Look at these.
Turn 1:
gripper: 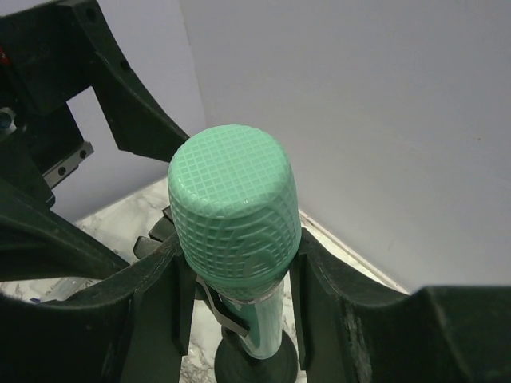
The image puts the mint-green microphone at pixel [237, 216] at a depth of 3.3 inches.
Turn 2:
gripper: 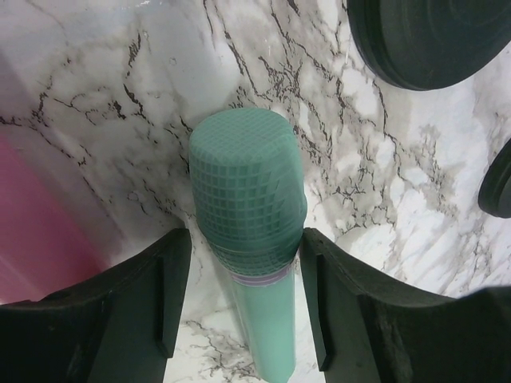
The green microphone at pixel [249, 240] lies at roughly 4.4 inches from the camera.
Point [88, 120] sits 4.3 inches from the camera.
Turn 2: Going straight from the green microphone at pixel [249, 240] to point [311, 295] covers 1.3 inches.
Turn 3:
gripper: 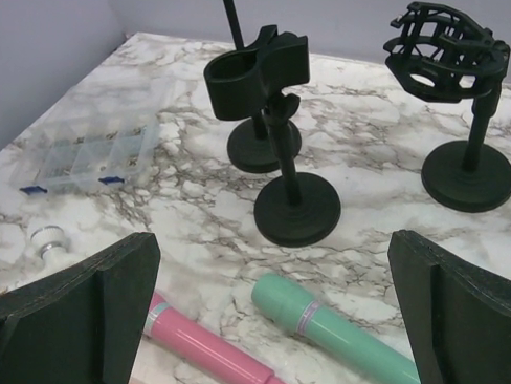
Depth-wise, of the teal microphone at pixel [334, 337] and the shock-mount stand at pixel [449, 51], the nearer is the shock-mount stand.
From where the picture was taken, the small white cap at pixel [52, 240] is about 21.4 inches away.
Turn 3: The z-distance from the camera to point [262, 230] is 20.1 inches.
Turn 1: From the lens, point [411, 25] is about 11.6 inches away.
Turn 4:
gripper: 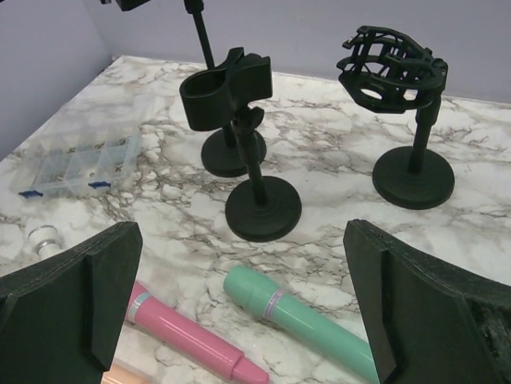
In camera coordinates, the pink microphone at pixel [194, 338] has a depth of 15.6 inches.
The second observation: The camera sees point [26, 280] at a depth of 3.8 inches.
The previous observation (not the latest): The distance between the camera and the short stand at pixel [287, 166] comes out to 17.9 inches.
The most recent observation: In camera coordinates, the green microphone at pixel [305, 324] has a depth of 15.2 inches.
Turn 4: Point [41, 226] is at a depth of 22.8 inches.
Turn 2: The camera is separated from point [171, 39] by 4.2 inches.
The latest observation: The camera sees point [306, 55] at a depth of 27.4 inches.
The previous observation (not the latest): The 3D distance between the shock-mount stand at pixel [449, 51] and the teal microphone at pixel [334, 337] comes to 10.9 inches.
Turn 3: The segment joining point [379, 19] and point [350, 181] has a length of 11.4 inches.
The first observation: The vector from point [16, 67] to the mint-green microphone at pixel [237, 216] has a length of 6.3 inches.
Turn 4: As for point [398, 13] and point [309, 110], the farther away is point [309, 110].
